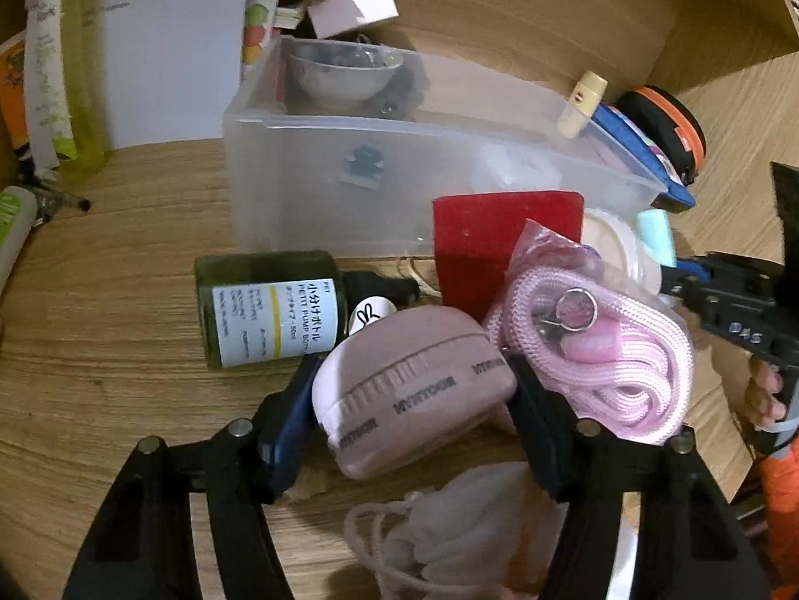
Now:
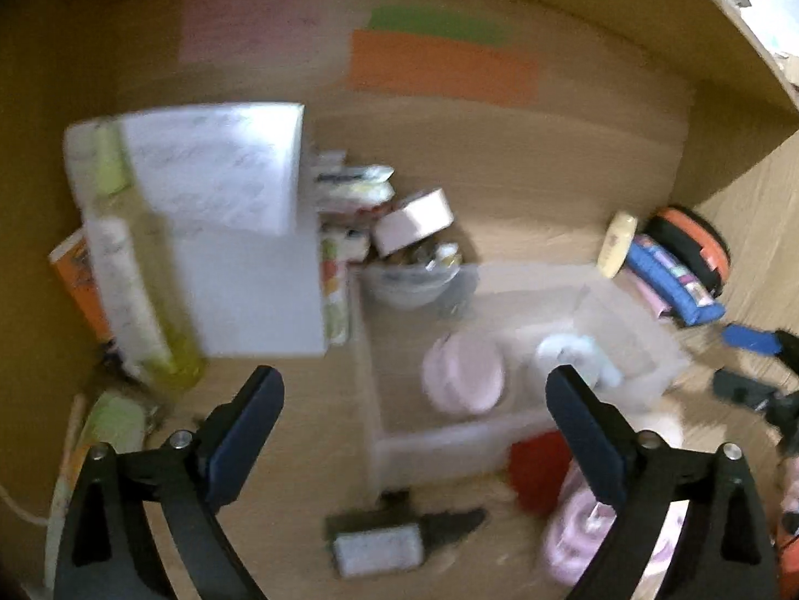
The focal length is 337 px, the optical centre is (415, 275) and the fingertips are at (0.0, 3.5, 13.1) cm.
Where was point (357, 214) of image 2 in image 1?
out of view
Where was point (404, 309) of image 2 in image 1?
[334, 105]
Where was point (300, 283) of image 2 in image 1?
[220, 39]
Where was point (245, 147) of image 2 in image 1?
out of view
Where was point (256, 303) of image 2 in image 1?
[170, 73]
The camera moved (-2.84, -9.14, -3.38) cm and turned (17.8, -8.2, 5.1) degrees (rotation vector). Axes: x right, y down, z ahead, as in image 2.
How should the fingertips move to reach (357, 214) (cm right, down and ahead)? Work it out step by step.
Match in image 1: out of view, so can't triangulate
Estimated depth ≈ 24.5 cm
Right of the camera = (x − centre x) × depth / focal length = (357 − 415) × 24.5 / 337 = -4.2 cm
Down from the camera = (y − centre y) × depth / focal length = (214 − 275) × 24.5 / 337 = -4.4 cm
Offset = (right, down, depth) − fingertips = (-4.2, -4.4, 24.5) − (0.0, 3.5, 13.1) = (-4.2, -7.9, 11.4) cm
Would closing now pinch that exact spot? no
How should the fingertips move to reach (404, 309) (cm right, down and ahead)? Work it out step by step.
Match in image 1: (334, 105)
Lens distortion: too large to triangulate
Estimated depth ≈ 31.4 cm
Right of the camera = (x − centre x) × depth / focal length = (404 − 415) × 31.4 / 337 = -1.0 cm
Down from the camera = (y − centre y) × depth / focal length = (309 − 275) × 31.4 / 337 = 3.2 cm
Offset = (right, down, depth) − fingertips = (-1.0, 3.2, 31.4) − (0.0, 3.5, 13.1) = (-1.0, -0.3, 18.3) cm
Would closing now pinch that exact spot? no
